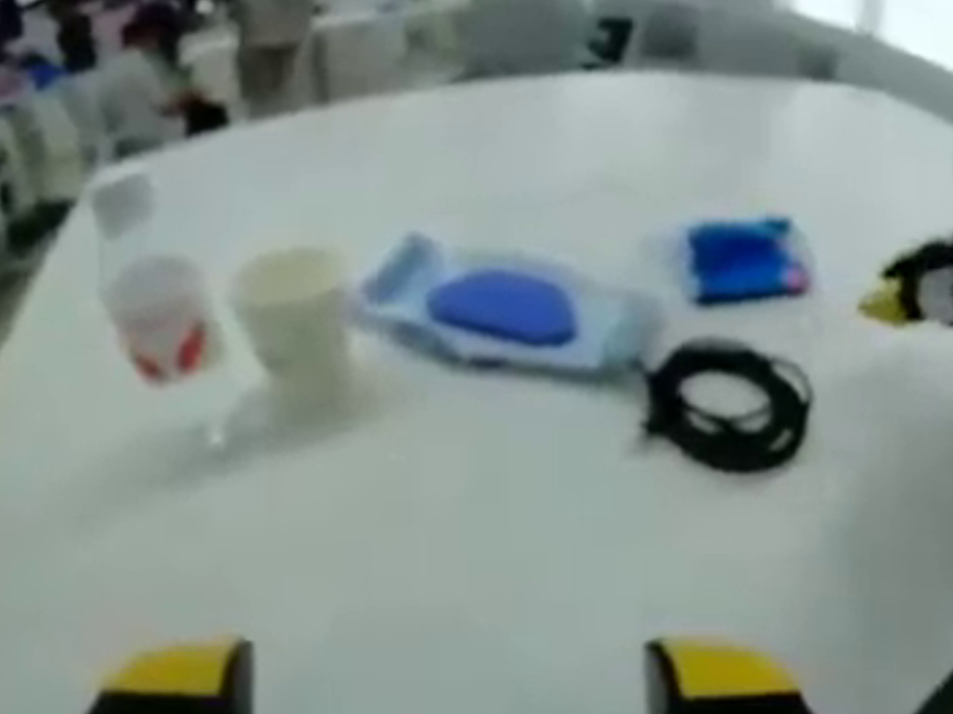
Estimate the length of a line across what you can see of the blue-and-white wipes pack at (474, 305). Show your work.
True size ≈ 21.2 cm
Opposite edges: (364, 284), (652, 339)
Size in pixels = sqrt((652 - 364)^2 + (339 - 284)^2) = 293 px
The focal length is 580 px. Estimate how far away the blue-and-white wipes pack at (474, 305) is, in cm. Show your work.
Distance = focal length * true size / size in pixels = 580 * 21.2 / 293 = 42.0 cm
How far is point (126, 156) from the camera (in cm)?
208.7
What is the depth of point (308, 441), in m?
0.338
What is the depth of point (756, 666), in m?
0.088
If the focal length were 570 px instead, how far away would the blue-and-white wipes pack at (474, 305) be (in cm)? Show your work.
Distance = focal length * true size / size in pixels = 570 * 21.2 / 293 = 41.2 cm
